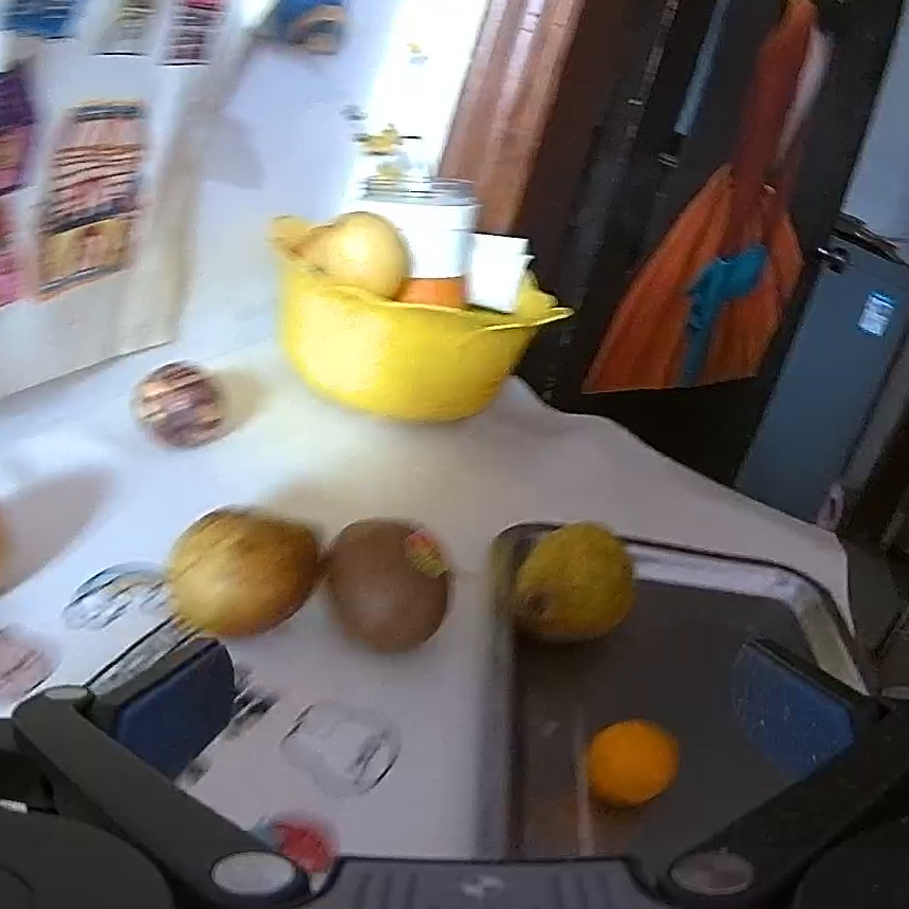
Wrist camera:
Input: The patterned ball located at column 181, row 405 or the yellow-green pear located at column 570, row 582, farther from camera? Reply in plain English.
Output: From the camera's viewpoint, the farther of the patterned ball located at column 181, row 405 and the yellow-green pear located at column 570, row 582 is the patterned ball.
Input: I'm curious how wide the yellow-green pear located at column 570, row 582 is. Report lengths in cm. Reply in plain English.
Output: For the yellow-green pear located at column 570, row 582, the width is 5.6 centimetres.
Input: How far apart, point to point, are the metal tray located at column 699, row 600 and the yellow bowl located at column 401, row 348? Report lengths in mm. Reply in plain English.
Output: The actual distance between the metal tray located at column 699, row 600 and the yellow bowl located at column 401, row 348 is close to 235 millimetres.
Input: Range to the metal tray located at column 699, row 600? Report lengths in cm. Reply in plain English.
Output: Relative to the camera, the metal tray located at column 699, row 600 sits at a depth of 42.8 centimetres.
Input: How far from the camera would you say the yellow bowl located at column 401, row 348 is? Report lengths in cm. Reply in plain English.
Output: The depth of the yellow bowl located at column 401, row 348 is 48.3 centimetres.
